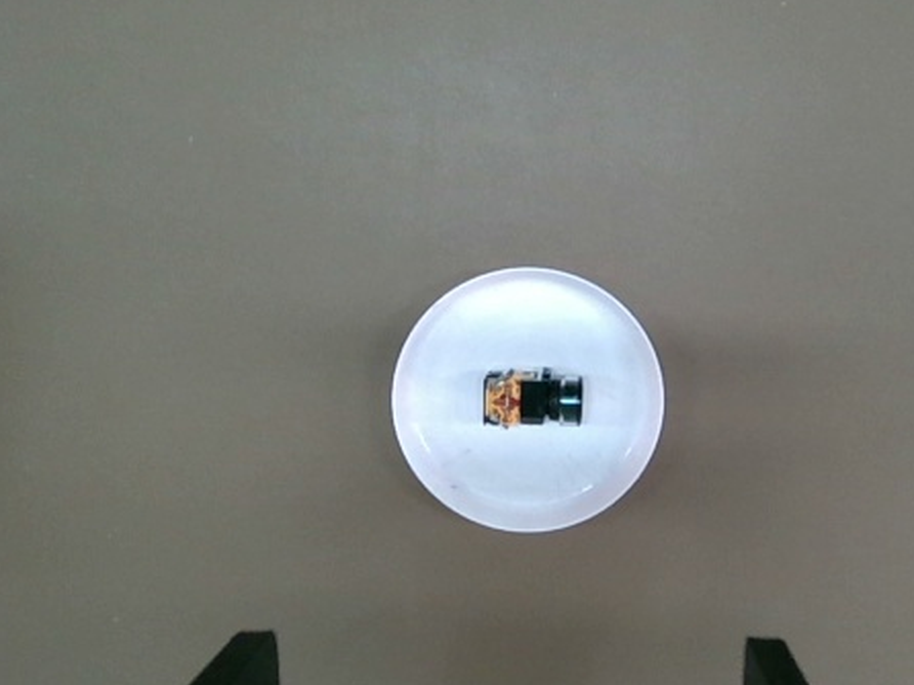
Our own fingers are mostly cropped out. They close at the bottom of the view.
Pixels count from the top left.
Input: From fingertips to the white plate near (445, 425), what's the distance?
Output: 0.40 m
